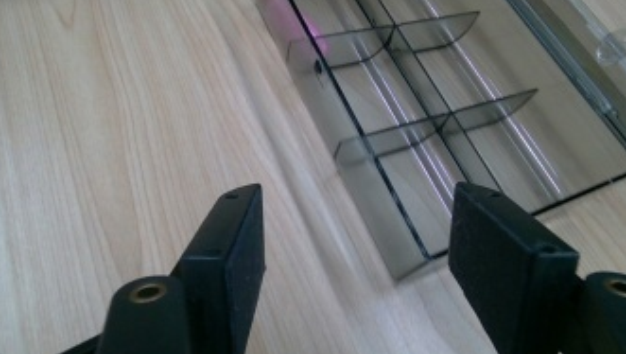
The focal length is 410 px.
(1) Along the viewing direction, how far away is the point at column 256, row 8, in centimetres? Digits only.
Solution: 24.4
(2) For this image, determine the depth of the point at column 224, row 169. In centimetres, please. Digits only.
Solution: 19.1
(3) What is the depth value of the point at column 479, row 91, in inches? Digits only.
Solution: 9.7
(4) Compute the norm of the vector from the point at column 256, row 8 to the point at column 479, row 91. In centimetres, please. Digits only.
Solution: 14.2
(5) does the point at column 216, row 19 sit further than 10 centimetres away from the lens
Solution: Yes.
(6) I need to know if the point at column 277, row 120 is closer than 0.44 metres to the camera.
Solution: Yes.
